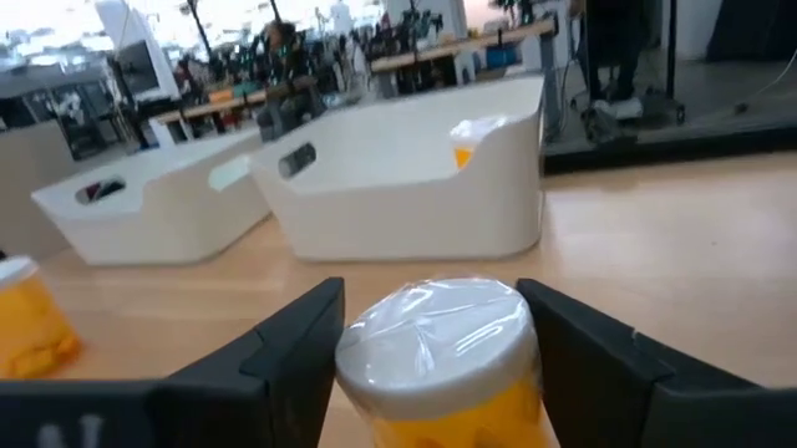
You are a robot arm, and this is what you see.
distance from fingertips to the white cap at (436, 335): 2.4 centimetres.
